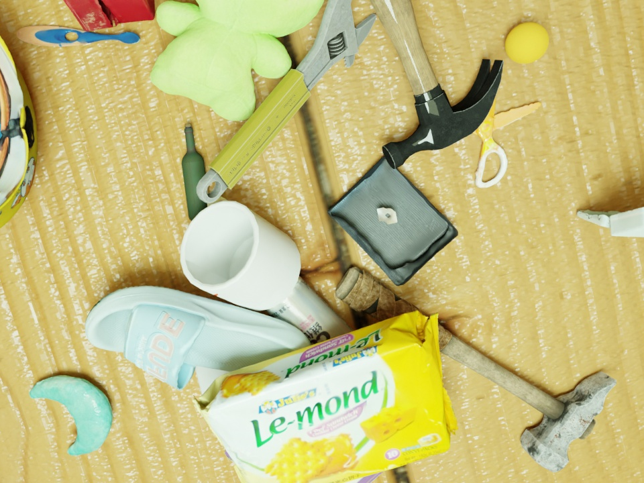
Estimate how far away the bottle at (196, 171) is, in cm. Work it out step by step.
Endpoints: (188, 123), (199, 212)
Real span ~ 9.8 cm
Span in the image = sqrt((199 - 188)**2 + (212 - 123)**2) = 90 px
Focal length ~ 620 px
Depth = focal length * real span / span in the image = 620 * 9.8 / 90 = 67.5 cm
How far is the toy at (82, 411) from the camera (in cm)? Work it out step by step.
Endpoints: (51, 376), (99, 447)
Real span ~ 10.0 cm
Span in the image = sqrt((99 - 51)**2 + (447 - 376)**2) = 86 px
Depth = focal length * real span / span in the image = 620 * 10.0 / 86 = 72.1 cm
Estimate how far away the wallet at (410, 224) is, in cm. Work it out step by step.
Endpoints: (357, 182), (429, 259)
Real span ~ 11.4 cm
Span in the image = sqrt((429 - 357)**2 + (259 - 182)**2) = 105 px
Depth = focal length * real span / span in the image = 620 * 11.4 / 105 = 67.3 cm
